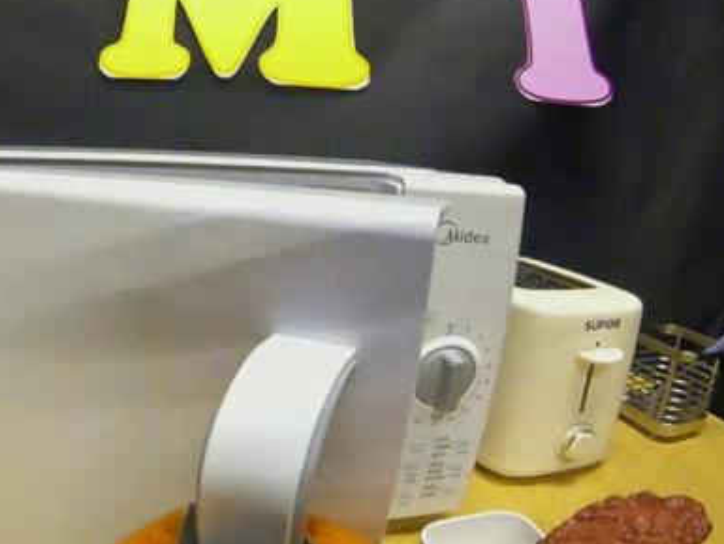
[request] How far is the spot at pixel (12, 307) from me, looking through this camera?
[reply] The depth is 136 millimetres.
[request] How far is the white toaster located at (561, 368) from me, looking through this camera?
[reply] The depth is 392 millimetres.
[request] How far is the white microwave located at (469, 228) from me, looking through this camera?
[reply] The depth is 301 millimetres.
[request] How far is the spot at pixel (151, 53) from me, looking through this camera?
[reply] The depth is 663 millimetres.
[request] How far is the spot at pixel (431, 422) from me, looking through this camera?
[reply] The depth is 336 millimetres.
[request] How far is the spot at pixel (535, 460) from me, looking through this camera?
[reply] The depth is 413 millimetres.
